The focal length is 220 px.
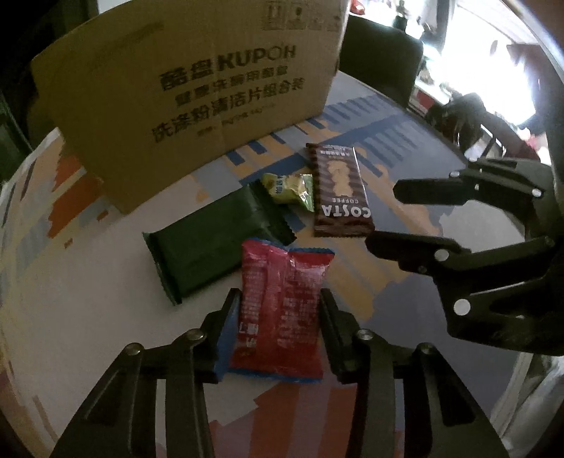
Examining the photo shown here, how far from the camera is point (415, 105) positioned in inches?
51.90

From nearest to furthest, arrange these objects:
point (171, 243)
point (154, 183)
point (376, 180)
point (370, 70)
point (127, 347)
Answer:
point (127, 347)
point (171, 243)
point (154, 183)
point (376, 180)
point (370, 70)

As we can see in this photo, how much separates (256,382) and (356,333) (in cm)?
7.0

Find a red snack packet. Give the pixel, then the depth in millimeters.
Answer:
(282, 292), 112 millimeters

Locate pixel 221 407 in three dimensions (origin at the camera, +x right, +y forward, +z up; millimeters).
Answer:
(-34, 96, -99)

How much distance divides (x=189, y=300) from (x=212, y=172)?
10.5 centimetres

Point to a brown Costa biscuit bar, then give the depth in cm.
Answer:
(340, 190), 15.7 cm

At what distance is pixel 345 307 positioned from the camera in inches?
5.00

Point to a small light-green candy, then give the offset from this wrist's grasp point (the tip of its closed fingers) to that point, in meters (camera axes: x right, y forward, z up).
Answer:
(291, 187), offset (0.009, 0.016, 0.071)

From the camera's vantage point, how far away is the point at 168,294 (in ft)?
0.37

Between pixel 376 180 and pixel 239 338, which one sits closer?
pixel 239 338

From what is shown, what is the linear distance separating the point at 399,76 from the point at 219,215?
0.67m

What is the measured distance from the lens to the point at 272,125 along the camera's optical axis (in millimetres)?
184

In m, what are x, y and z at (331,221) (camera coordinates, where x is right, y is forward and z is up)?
(0.037, 0.149, 0.013)

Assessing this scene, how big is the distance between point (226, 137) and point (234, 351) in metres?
0.16

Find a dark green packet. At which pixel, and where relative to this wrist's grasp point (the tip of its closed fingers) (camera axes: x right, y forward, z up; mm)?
(208,247), offset (-43, -3, 30)

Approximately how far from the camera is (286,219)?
153mm

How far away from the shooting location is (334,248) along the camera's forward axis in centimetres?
14.5

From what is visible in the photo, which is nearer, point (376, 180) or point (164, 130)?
point (164, 130)

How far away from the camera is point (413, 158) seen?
0.20 meters

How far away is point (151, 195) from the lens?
0.15 m
